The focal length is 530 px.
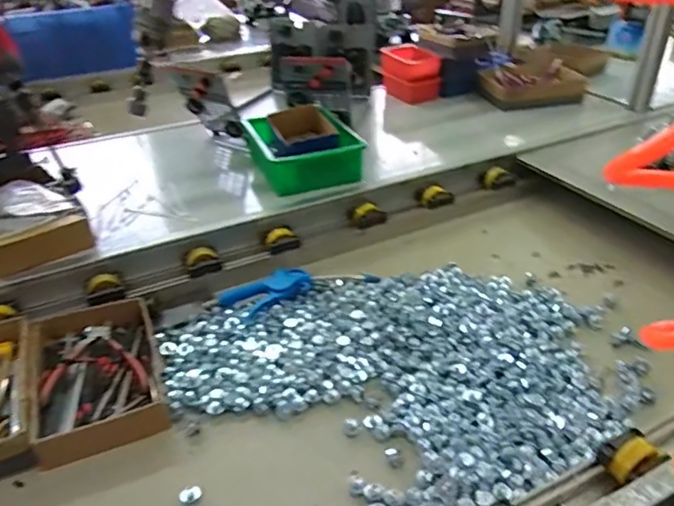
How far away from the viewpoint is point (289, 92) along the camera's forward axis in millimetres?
1090

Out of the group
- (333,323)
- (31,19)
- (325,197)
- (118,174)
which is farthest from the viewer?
(31,19)

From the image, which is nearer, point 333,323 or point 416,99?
point 333,323

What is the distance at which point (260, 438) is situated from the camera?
24.48 inches

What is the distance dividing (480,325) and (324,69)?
0.599 meters

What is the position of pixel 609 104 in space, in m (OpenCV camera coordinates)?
(0.621, -0.339, 1.216)

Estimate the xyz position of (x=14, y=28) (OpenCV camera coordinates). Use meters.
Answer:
(-0.931, -0.648, 1.541)

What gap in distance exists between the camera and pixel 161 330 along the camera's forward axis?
76.3 centimetres

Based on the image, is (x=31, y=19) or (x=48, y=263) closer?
(x=48, y=263)

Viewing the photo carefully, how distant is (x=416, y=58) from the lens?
4.307ft

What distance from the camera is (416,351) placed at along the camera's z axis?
69.9 centimetres

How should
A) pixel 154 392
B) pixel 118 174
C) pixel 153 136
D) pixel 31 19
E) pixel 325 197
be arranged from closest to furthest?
pixel 154 392
pixel 325 197
pixel 118 174
pixel 153 136
pixel 31 19

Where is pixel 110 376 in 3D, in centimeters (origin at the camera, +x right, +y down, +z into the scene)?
(-28.7, 15.6, 67.6)

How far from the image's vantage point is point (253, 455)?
23.82 inches

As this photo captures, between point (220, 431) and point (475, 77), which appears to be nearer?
point (220, 431)

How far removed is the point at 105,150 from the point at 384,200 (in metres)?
0.666

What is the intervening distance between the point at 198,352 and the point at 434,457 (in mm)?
340

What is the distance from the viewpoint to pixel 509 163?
101.3cm

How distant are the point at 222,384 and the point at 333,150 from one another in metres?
0.459

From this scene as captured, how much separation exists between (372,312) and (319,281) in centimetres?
11.0

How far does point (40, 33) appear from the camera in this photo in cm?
167.6

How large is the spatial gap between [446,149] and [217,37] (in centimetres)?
127.0

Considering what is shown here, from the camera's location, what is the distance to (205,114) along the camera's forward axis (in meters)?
1.166
